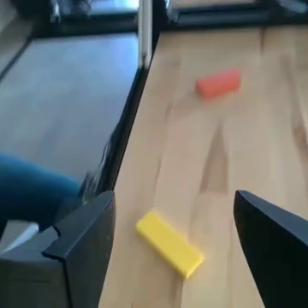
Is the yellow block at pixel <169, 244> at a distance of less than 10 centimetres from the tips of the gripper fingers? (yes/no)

No.

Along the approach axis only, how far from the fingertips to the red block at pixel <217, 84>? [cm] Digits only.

32.8

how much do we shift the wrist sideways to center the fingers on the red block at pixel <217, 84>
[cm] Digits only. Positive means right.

+8.6

